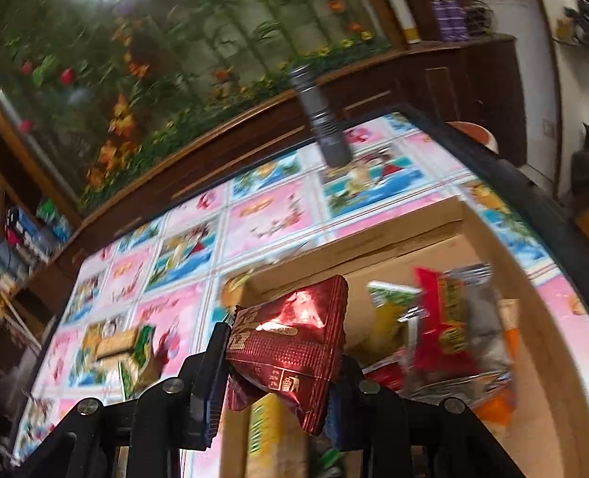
### Which of the yellow-green biscuit pack near (277, 449) and point (295, 137) is at the front, depth-wise?
[A] the yellow-green biscuit pack near (277, 449) [B] point (295, 137)
[A] the yellow-green biscuit pack near (277, 449)

### Range to point (258, 51)?
[A] 494 mm [B] 1028 mm
[B] 1028 mm

### How far is point (330, 150) to the yellow-green biscuit pack near (277, 449)?
[A] 769 mm [B] 172 mm [C] 1627 mm [D] 364 mm
[D] 364 mm

